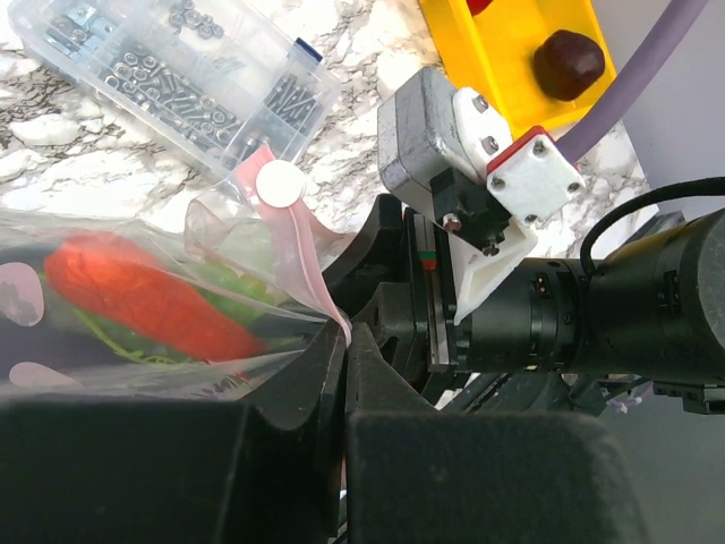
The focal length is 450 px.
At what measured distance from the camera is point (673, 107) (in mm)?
660

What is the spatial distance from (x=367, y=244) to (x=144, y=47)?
11.17 inches

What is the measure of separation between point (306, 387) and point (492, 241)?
0.086 meters

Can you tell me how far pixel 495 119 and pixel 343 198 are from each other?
28.8cm

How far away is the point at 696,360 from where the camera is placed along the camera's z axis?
136 millimetres

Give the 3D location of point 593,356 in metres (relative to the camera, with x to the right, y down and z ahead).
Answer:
(0.099, 0.034, 0.191)

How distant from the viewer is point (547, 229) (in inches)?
22.34

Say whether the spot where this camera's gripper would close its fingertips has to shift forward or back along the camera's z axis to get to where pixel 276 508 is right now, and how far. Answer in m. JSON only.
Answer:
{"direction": "back", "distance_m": 0.098}

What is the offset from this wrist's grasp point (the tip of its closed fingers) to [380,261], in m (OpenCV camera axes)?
(0.013, -0.026, 0.051)

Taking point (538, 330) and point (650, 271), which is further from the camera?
point (538, 330)

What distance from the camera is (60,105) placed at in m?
0.318

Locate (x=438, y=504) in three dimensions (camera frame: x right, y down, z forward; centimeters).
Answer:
(0.5, 1.5, 3.0)

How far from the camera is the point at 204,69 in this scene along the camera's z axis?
0.368 meters

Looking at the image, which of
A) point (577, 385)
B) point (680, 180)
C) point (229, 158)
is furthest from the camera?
point (680, 180)

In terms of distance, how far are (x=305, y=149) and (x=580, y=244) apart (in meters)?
0.414

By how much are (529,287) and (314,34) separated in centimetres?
36.1

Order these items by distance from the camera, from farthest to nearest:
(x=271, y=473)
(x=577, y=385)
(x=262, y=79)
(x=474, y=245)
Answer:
(x=577, y=385) → (x=262, y=79) → (x=474, y=245) → (x=271, y=473)

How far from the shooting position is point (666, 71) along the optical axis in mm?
645

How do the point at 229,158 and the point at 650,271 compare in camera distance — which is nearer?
the point at 650,271

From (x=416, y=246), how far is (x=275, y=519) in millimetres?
138

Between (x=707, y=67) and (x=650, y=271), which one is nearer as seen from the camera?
(x=650, y=271)

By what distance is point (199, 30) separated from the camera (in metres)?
0.373

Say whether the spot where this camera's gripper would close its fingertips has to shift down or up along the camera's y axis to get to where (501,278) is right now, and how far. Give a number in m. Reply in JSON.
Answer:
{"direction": "up", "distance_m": 0.018}

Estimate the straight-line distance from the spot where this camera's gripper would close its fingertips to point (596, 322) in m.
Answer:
0.106

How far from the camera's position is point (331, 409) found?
7.9 cm

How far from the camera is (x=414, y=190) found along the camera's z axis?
133 mm

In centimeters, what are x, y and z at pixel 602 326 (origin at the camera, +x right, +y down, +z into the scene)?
(9.5, 2.0, 17.8)
